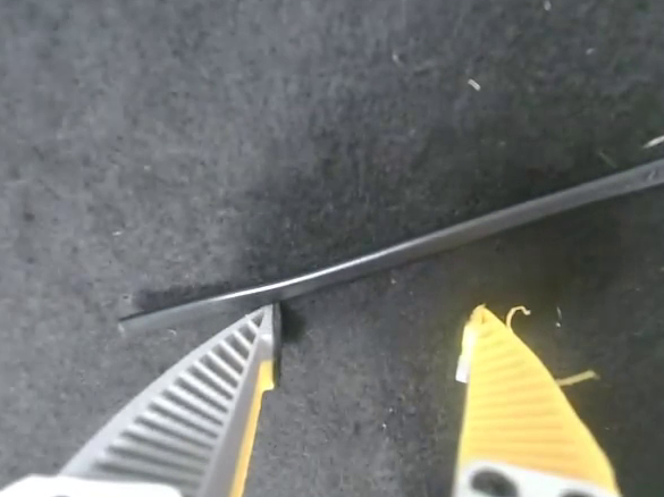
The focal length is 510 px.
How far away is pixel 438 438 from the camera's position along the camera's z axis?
0.15 metres

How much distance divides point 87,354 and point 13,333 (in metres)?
0.02

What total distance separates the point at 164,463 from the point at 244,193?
6.9 centimetres

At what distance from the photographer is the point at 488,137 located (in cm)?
12.1

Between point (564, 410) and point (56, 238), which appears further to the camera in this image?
point (56, 238)

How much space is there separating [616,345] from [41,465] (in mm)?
170

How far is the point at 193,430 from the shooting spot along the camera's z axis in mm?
89

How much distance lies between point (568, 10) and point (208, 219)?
0.10m

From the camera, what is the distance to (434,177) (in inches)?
4.91

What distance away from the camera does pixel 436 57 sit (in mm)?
117

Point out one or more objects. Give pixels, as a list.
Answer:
- thin black cable (435, 241)

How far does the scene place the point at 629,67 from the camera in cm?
11.5

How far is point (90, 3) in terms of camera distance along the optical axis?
11.8 centimetres

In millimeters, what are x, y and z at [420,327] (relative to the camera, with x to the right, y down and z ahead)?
(23, 20, 134)

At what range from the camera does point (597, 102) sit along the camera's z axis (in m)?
0.12

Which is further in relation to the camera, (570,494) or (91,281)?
(91,281)

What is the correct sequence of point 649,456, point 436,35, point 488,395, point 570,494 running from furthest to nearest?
point 649,456 → point 436,35 → point 488,395 → point 570,494

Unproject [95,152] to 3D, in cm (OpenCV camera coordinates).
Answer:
(-5.9, -2.4, 13.0)
